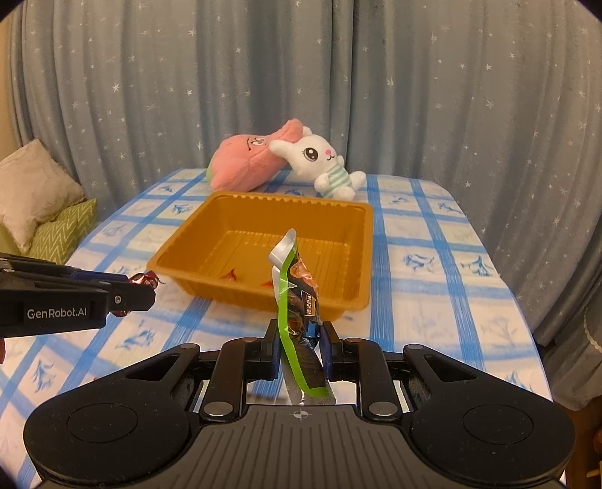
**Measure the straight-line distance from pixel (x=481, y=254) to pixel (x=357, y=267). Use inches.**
Approximately 10.4 inches.

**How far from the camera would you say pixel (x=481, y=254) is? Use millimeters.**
I'd say 422 millimeters.

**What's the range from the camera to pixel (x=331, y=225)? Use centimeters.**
Roughly 44.0 centimeters from the viewpoint.

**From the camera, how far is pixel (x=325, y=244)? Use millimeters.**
Its depth is about 450 millimeters.

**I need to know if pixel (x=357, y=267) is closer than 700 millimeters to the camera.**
Yes

